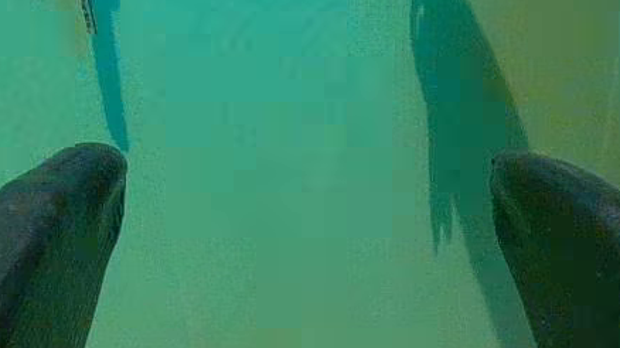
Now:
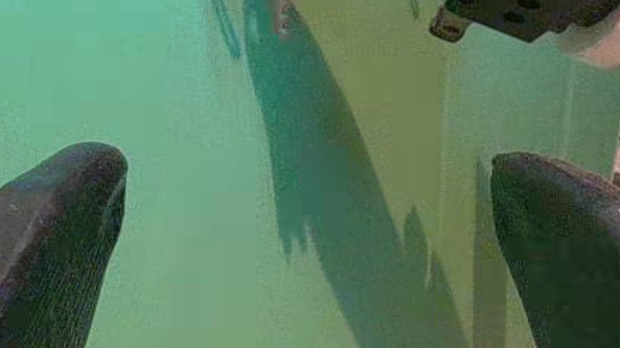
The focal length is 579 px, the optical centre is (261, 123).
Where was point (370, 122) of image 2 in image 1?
[532, 35]
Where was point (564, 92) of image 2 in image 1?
out of view
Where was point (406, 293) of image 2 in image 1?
hidden
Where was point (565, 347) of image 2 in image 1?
on the gripper
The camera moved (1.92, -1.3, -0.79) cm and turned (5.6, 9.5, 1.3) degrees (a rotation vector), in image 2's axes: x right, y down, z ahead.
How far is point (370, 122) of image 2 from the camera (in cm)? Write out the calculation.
Match in image 1: (532, 35)
Lens distortion: small
Without the rotation = (532, 35) rotated by (-5.6, -9.5, -1.3) degrees = (419, 91)
Shift in x = 419 - 370 = 49 px
Pixels from centre = 419 - 261 = 158 px
Depth = (focal length * move right - pixels from centre * move ahead) / shift = (579 * 1.92 - 158 * (-0.79)) / 49 = (1111.68 - (-124.82)) / 49 = 1236.5 / 49 = 25.2 cm
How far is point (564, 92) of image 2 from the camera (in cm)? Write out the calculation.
Match in image 1: out of view, so can't triangulate
Estimated depth ≈ 33.5 cm
